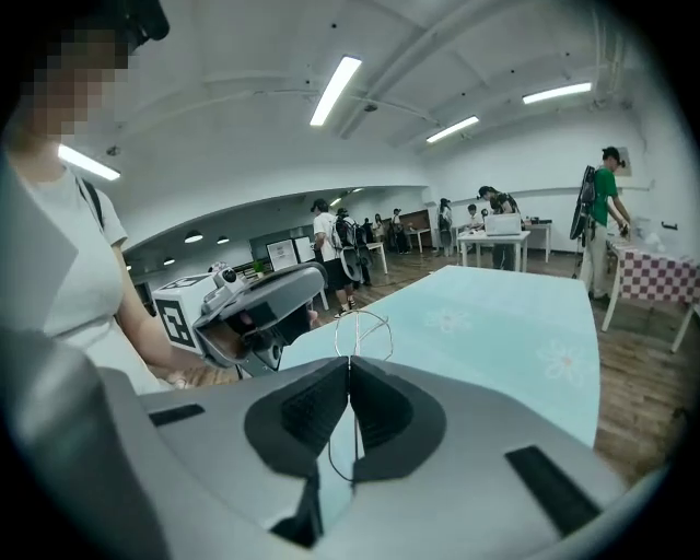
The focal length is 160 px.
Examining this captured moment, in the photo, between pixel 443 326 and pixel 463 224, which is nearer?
pixel 443 326

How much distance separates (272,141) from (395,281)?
3.483 m

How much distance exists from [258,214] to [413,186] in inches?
170.82

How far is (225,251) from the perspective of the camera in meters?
3.834

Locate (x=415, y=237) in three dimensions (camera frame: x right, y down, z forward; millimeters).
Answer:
(2255, -1356, 5309)

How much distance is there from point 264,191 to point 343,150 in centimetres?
196.8

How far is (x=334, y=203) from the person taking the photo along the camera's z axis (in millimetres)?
4893

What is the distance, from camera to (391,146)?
3580 mm

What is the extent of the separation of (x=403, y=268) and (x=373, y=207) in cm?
246.2

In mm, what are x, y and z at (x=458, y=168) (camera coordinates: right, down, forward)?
(2885, -2854, 3391)

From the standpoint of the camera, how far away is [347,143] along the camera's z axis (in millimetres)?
3085

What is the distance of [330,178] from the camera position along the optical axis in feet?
10.130

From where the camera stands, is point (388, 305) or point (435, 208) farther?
point (435, 208)

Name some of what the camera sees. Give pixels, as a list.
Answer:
- glasses (357,331)

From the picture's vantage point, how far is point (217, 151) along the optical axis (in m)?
1.933

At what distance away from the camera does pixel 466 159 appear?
310.4cm

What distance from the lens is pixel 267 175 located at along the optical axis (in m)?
2.496

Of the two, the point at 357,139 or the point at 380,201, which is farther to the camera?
the point at 380,201
